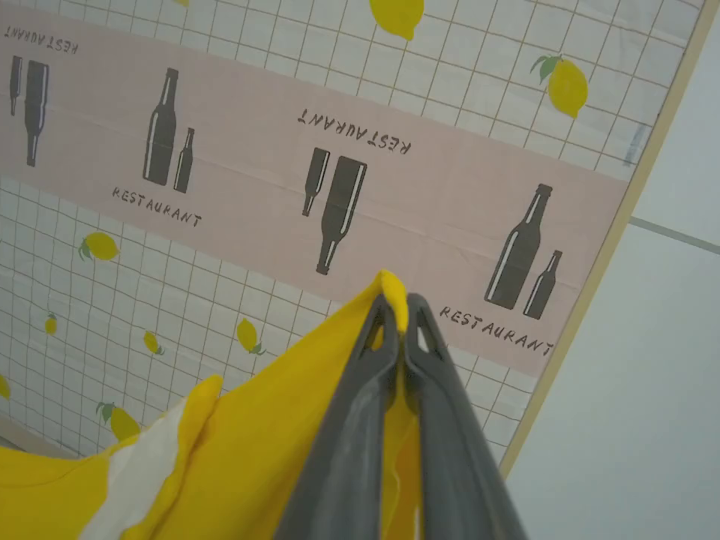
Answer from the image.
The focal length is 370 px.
If you stretched a string from the point at [265, 354] straight to the point at [521, 104], how long would it be?

54.4 centimetres

I'm trying to tell which is farther from the camera, the point at [715, 353] or the point at [545, 291].

the point at [715, 353]

please estimate depth for the point at [576, 359]

67.4 centimetres

what is distance of the point at [521, 104] to the camera

47.3 centimetres

